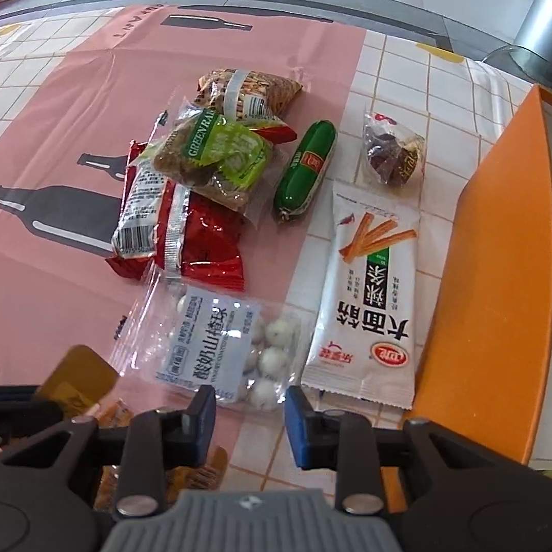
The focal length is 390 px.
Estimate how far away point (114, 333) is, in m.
0.22
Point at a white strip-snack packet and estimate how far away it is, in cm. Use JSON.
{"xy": [369, 307], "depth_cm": 22.1}
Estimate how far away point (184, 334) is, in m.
0.21
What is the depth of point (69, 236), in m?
0.25
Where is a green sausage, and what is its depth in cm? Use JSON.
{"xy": [306, 171], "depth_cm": 23.7}
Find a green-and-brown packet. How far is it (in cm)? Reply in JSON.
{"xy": [218, 158], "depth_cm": 20.4}
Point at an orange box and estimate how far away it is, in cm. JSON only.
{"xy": [493, 265], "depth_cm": 15.8}
